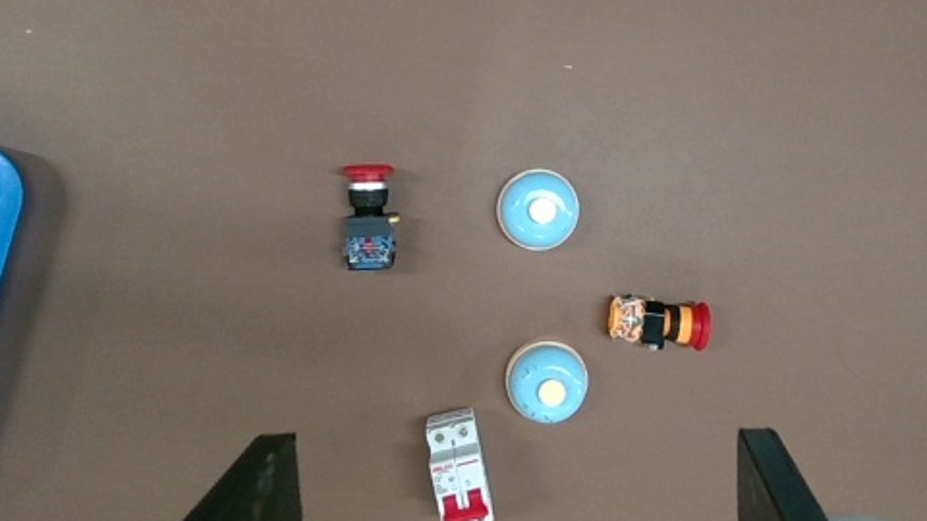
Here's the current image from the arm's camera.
what sideways move puts the gripper in line with the white circuit breaker at (x=456, y=464)? (in cm) Digits only. Count right as positive.
-6.3

by how far is the white circuit breaker at (x=456, y=464) above or below the gripper axis in the wrist cam image
(in cm) Digits only. Use signs: + is down.
18.6

How far in the gripper's pointing direction does the white circuit breaker at (x=456, y=464) lie beyond the fingertips? (in cm) Digits only.
34.2

